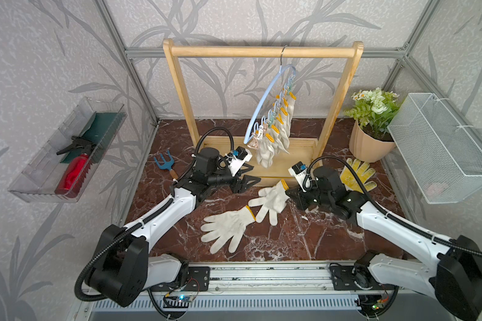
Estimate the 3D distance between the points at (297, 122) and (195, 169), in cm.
72.9
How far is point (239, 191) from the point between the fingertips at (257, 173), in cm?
9.4
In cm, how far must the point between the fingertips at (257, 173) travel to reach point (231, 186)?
10.4
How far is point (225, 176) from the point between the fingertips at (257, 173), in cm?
12.7
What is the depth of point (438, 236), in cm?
45.6
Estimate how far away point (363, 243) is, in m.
0.827
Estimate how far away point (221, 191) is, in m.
0.957
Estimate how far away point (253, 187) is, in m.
0.966
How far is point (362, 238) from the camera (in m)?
0.836
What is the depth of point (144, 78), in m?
1.068
